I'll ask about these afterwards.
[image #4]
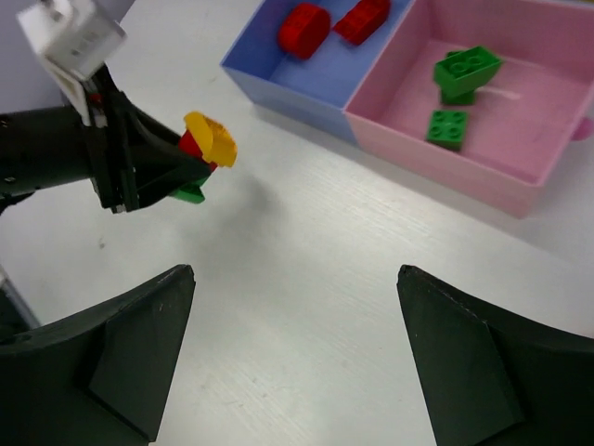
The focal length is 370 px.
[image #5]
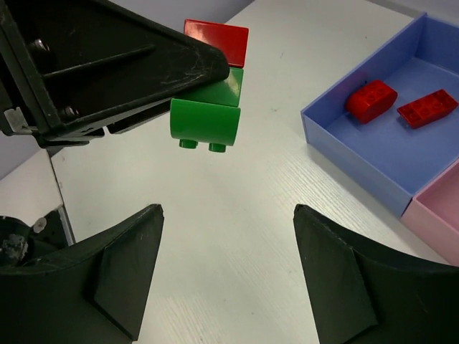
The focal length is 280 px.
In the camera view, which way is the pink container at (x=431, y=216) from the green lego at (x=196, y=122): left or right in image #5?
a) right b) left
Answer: a
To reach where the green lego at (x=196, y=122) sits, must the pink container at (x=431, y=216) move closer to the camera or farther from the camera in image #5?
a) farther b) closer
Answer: b
